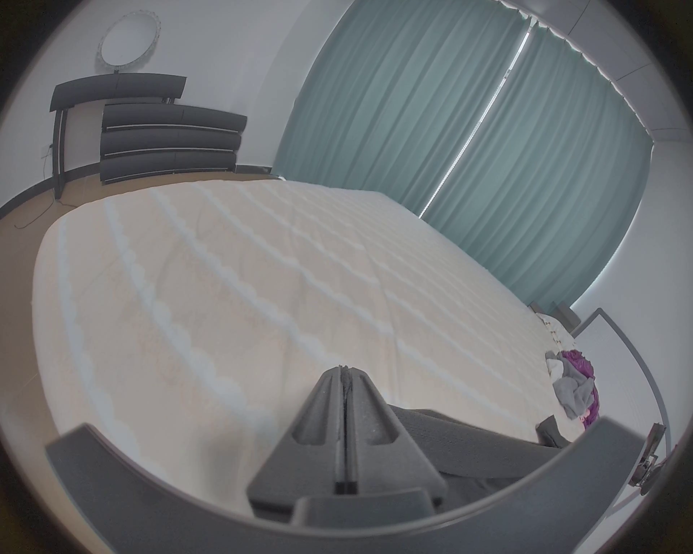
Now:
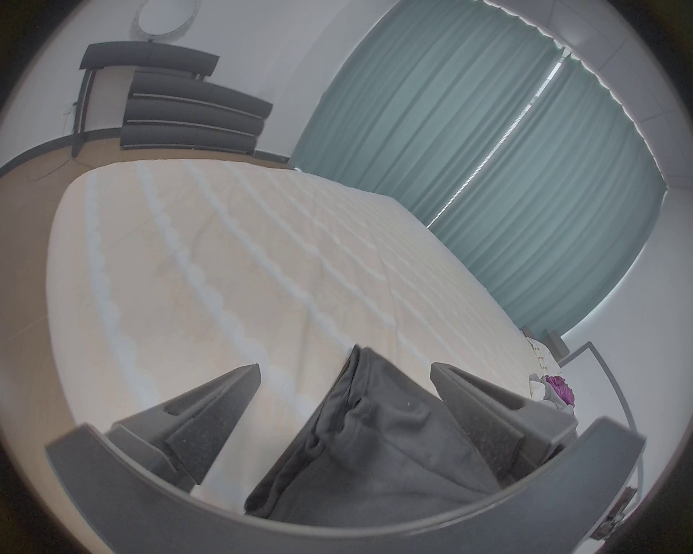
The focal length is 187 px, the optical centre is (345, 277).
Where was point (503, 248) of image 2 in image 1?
[500, 227]
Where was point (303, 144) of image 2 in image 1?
[283, 152]
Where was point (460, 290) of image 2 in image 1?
[462, 278]
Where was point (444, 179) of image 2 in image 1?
[429, 166]
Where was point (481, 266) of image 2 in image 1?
[478, 248]
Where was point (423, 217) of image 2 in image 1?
[414, 207]
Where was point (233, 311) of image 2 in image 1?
[203, 348]
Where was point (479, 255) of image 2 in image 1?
[475, 236]
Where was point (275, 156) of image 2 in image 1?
[257, 168]
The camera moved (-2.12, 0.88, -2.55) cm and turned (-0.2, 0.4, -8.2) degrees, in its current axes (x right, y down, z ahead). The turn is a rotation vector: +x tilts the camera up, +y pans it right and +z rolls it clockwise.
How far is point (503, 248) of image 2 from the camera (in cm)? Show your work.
Same point in image 1: (500, 227)
Lens distortion: too large to triangulate
Depth ≈ 115.3 cm
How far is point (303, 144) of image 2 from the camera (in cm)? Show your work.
Same point in image 1: (283, 152)
Lens distortion: too large to triangulate
Depth ≈ 181.4 cm
